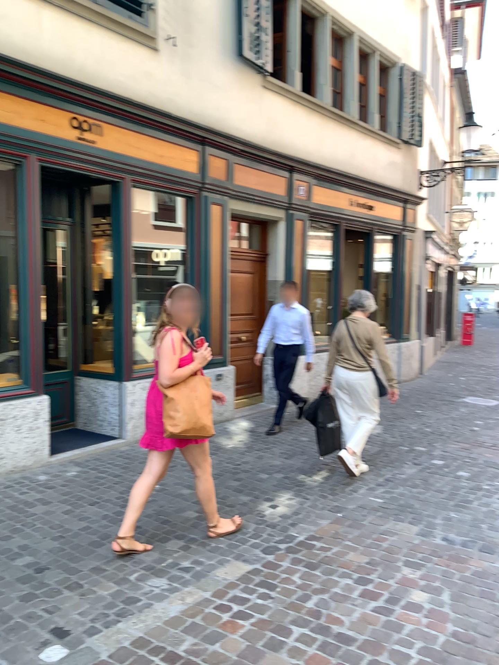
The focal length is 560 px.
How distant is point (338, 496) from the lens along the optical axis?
14.5 ft

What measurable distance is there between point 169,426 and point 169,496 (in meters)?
1.26

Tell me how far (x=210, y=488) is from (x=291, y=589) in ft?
2.81

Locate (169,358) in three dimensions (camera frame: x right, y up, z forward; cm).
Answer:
(-50, -17, 338)

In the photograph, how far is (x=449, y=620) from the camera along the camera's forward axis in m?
2.71

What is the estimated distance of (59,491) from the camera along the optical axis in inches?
171

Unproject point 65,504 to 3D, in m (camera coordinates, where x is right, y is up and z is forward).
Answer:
(-1.37, -1.28, 4.10)

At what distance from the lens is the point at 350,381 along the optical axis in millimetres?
4910

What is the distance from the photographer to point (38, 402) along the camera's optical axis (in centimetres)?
498

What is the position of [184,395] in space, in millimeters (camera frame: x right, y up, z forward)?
(-389, -379, 3275)

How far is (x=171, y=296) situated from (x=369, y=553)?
1998 millimetres

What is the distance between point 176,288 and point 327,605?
6.43ft

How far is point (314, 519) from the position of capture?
3941mm

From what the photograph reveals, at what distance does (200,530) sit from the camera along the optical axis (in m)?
3.72

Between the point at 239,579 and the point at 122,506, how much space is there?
1331 mm

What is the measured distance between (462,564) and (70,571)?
2.29m

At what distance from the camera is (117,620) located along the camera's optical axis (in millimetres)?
2717

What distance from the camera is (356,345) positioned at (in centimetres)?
487
